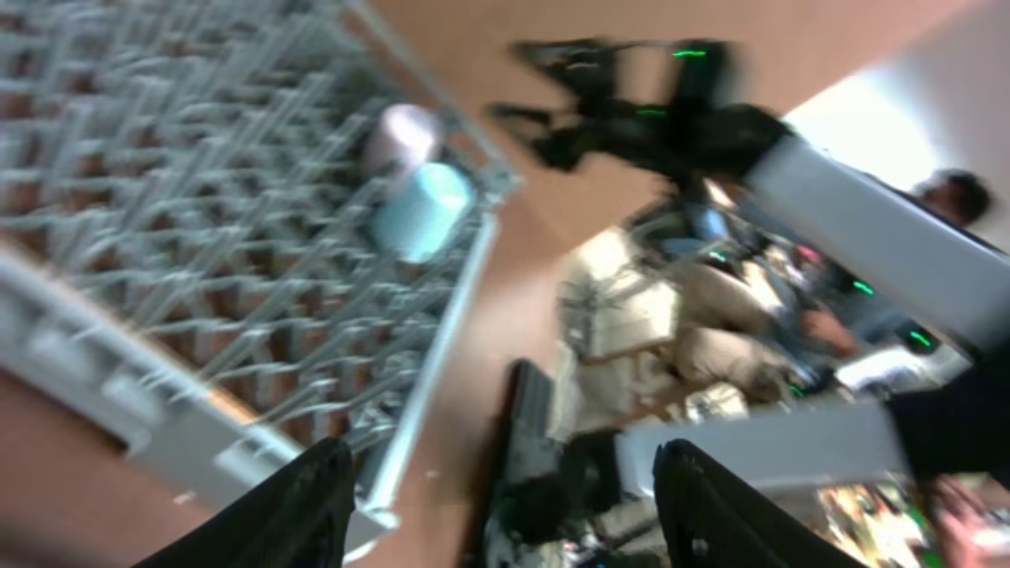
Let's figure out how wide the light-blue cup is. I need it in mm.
64mm or so.

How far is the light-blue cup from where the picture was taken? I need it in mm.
That's 492mm.

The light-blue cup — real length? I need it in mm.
I'd say 106mm.

